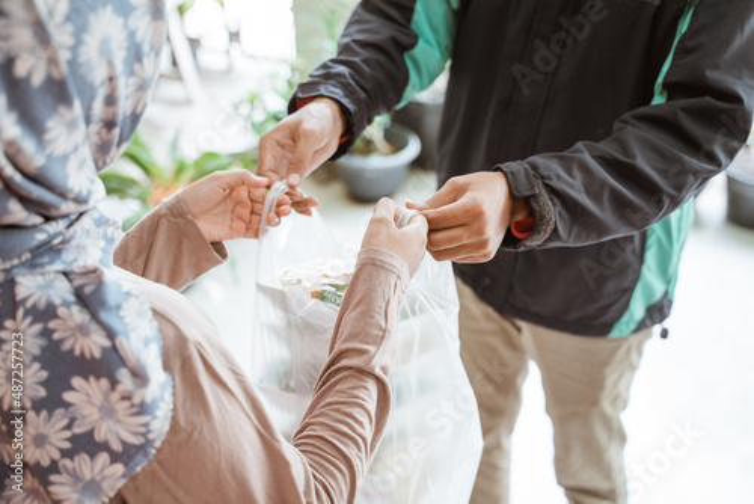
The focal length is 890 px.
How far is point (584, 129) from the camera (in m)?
1.390
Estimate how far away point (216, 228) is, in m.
1.375
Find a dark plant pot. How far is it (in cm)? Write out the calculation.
Position in the image: (380, 166)
Opposite edges: (349, 190), (418, 138)
Size in pixels = sqrt((418 - 349)^2 + (190 - 138)^2) = 86 px
Physical size: about 27.0 cm
Depth = focal length * physical size / size in pixels = 890 * 27.0 / 86 = 279.4 cm
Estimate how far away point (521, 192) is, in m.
1.267
